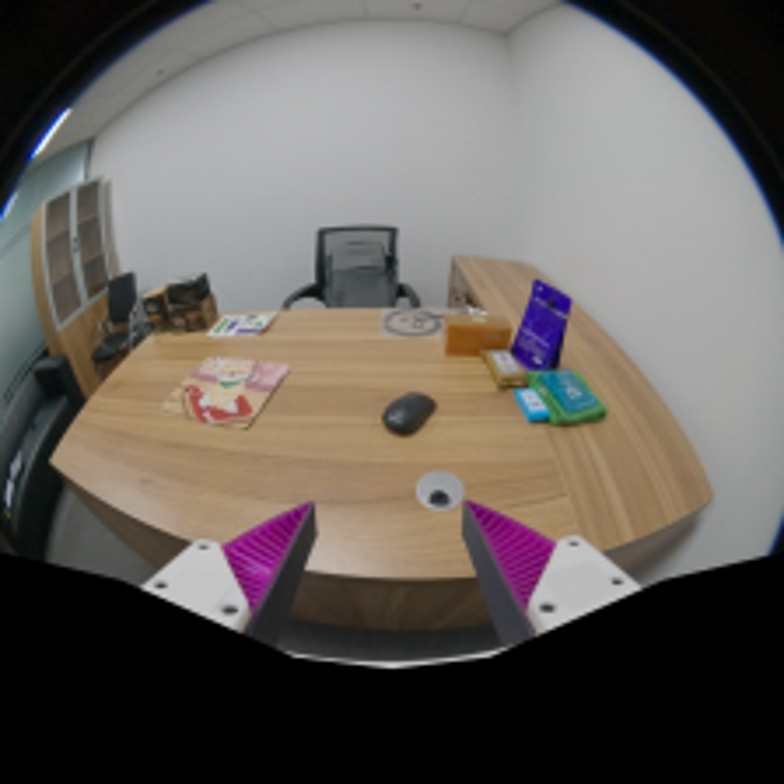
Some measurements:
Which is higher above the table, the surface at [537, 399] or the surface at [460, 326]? the surface at [460, 326]
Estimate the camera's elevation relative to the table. about 37.4cm
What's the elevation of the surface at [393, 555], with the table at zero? about 0.0cm
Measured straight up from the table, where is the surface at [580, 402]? about 2.8cm
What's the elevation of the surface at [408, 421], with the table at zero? about 2.3cm
